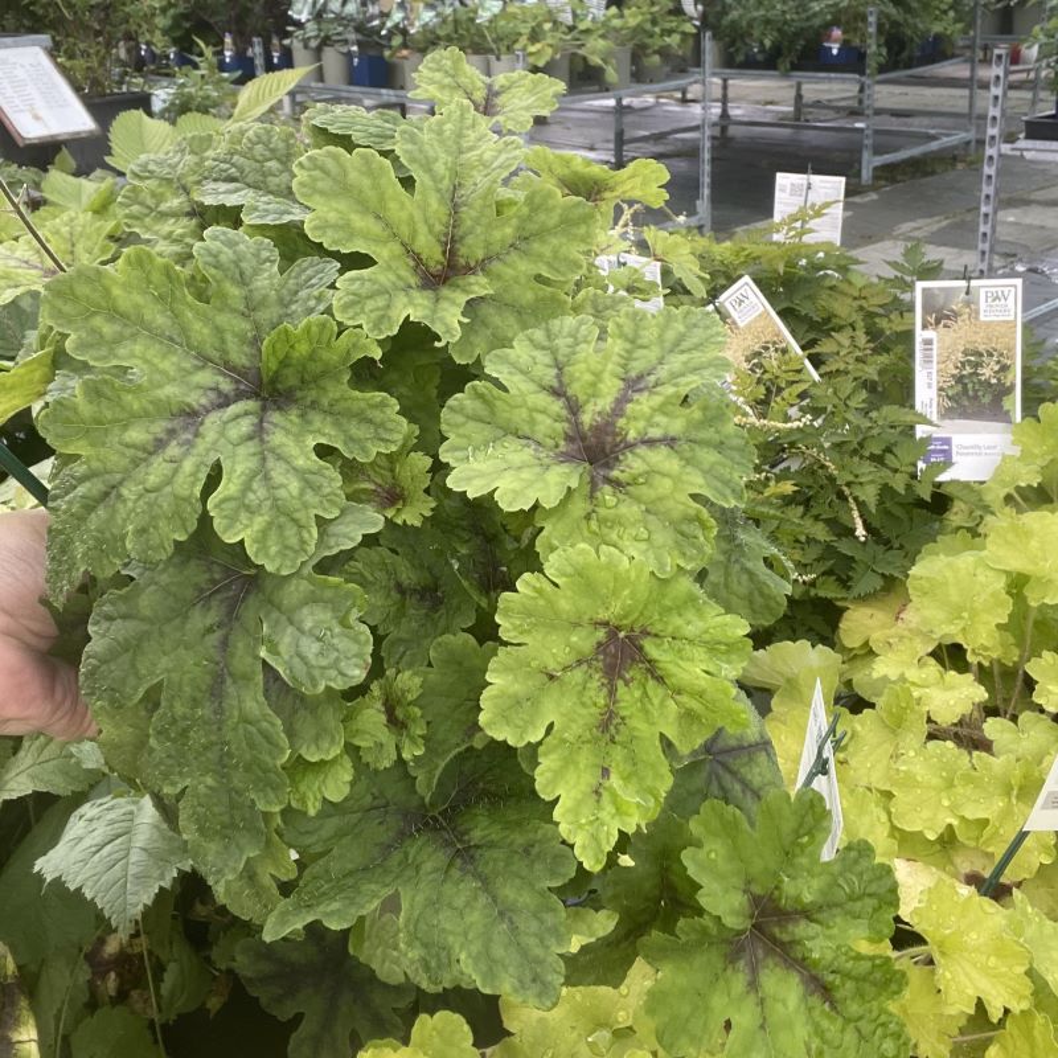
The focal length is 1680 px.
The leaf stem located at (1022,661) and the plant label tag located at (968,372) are 0.22 m apart.
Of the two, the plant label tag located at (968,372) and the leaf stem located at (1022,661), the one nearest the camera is the leaf stem.
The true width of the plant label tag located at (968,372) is 0.07 m.
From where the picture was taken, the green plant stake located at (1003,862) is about 0.74 m away.
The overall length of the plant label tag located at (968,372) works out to 0.13 m.
